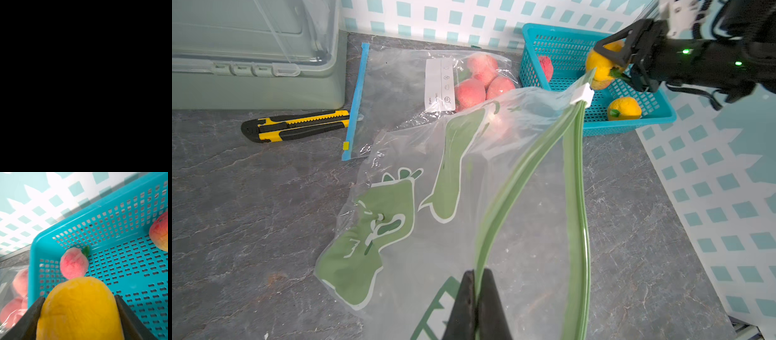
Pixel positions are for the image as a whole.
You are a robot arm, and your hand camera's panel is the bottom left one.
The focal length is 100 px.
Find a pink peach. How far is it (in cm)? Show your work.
Pixel: (74, 262)
Edge pixels: (60, 264), (88, 261)
Apparent span = sqrt((88 - 60)**2 + (264 - 261)**2) = 28 px
Real span ~ 6.4 cm
Distance = focal length * real span / apparent span = 100 * 6.4 / 28 = 22.9 cm
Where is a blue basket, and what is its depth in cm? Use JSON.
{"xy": [107, 215], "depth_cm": 18.9}
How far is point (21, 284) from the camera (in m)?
0.26
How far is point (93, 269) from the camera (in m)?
0.25
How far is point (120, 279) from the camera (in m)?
0.22
